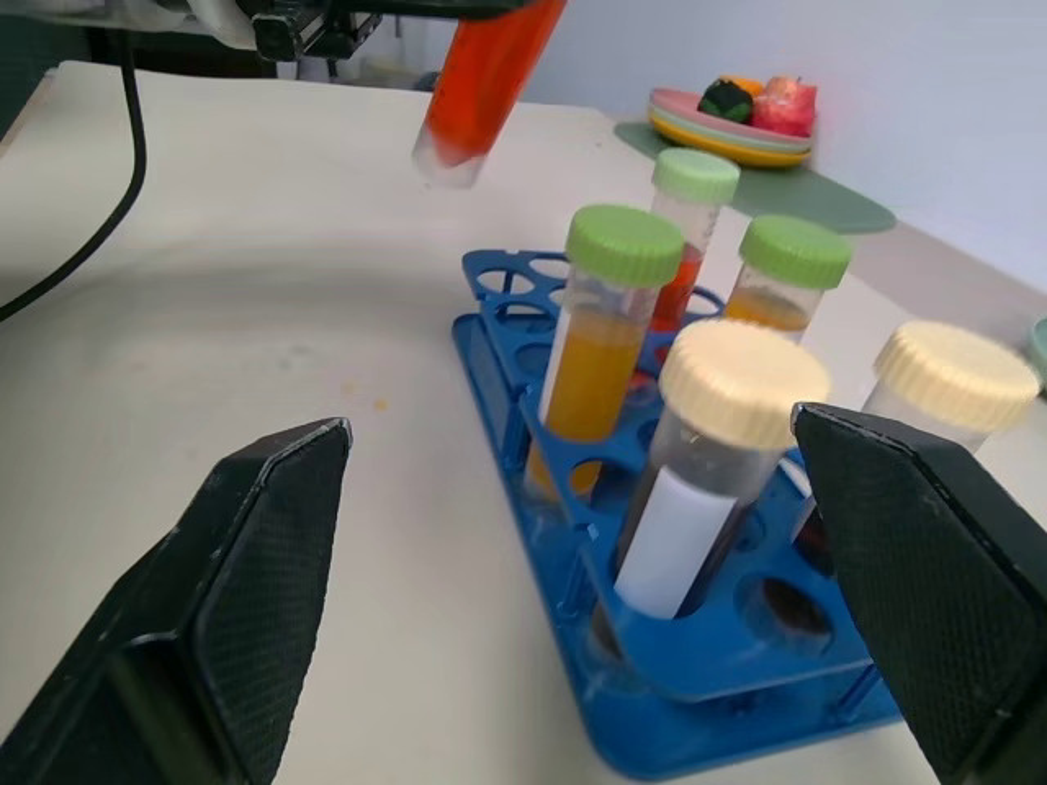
The blue rack at pixel (722, 686) would fall on which page of a book spread, left or right, if the image is printed as-is?
[1] right
[2] left
Answer: 1
Which side edge, left or right, would the blue rack at pixel (722, 686) leave the frame through if it took the longest horizontal path out?
[1] left
[2] right
Answer: 1
